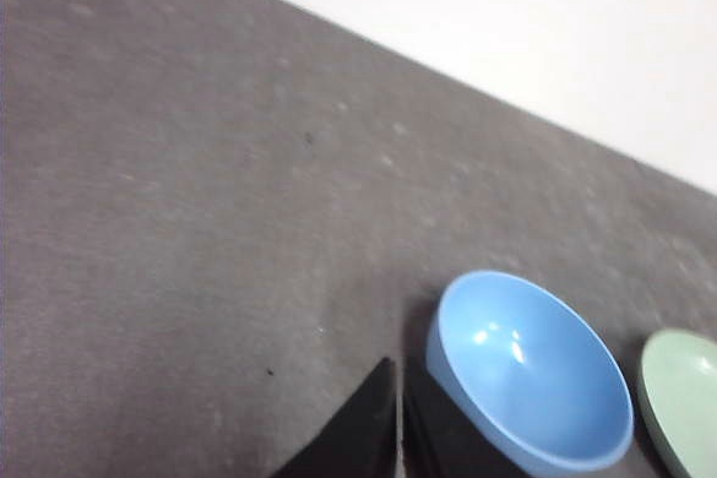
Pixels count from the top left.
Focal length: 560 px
[request] which way in the cam pic up or down so the jaws face the plate near 716,424
[reply] Go down.
[request] For alignment with the bowl near 528,371, is a left correction of the hand required? (yes/no)
[reply] no
[request] Which direction and how far sideways to align the fingertips with the plate near 716,424?
[reply] 26.0 cm right to line up with the plate near 716,424.
[request] If we only count the gripper's forward direction, how far is the bowl near 528,371 from the fingertips?
[reply] 22.3 cm ahead.
[request] How far past the fingertips, in the pointing direction, is the plate near 716,424?
[reply] Roughly 27.5 cm.
